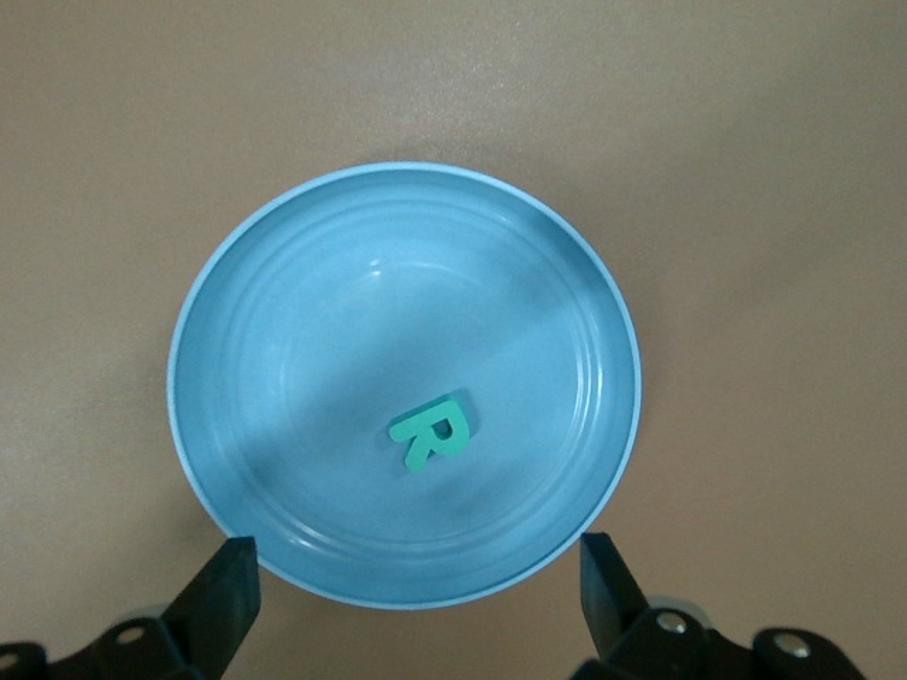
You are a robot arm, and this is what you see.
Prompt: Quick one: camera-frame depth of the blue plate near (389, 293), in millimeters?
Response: 240

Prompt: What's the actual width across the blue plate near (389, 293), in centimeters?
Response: 19.5

